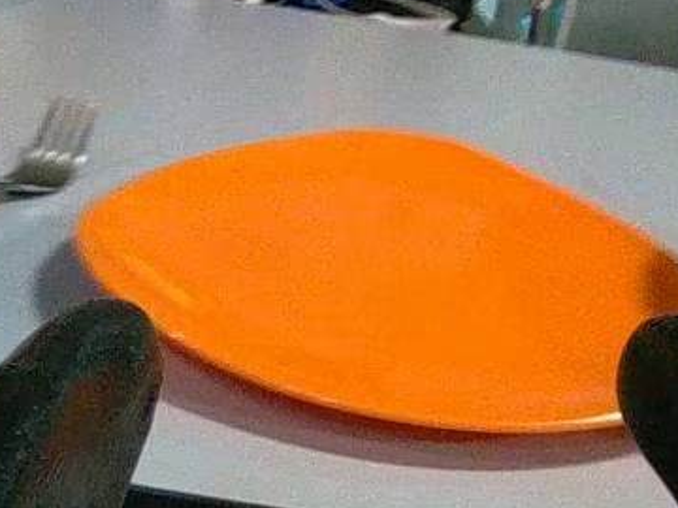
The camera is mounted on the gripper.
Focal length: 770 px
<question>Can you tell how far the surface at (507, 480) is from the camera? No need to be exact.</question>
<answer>approx. 8 in</answer>
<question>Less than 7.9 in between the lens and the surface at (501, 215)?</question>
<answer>no</answer>
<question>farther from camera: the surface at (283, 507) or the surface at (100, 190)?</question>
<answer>the surface at (100, 190)</answer>
